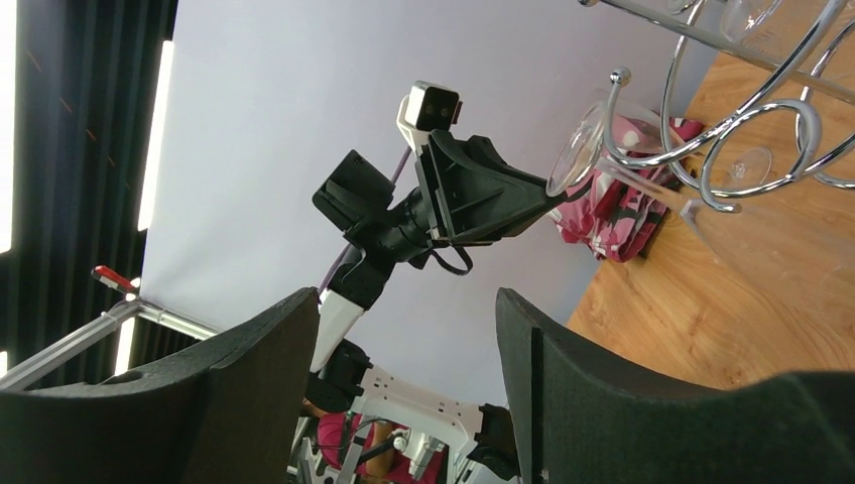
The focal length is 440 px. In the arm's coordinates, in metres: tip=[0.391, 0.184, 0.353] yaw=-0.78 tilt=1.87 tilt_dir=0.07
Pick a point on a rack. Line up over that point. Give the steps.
Rack: pixel (781, 71)
Where the gripper would land: right of the image
Offset right in the image ≈ 0.133 m (as if seen from straight overhead; perspective puts the point's pixel left of the landing spot)
Offset up in the image ≈ 0.022 m
Image right, in the arm's axes = (cos(yaw), sin(yaw)) = (cos(-0.78), sin(-0.78)) = (0.711, -0.703)
Image up, in the arm's axes = (-sin(yaw), cos(yaw)) = (0.703, 0.711)
Move = offset right × image right + offset up × image up = 0.133 × (0.711, -0.703) + 0.022 × (0.703, 0.711) = (0.110, -0.078) m
New position = tip + move = (0.391, 0.184) + (0.110, -0.078) = (0.501, 0.106) m
Distance to move = √(0.110² + (-0.078)²) = 0.135 m
Lined up before moving (within 0.02 m)? 0.135 ≥ 0.02, so no
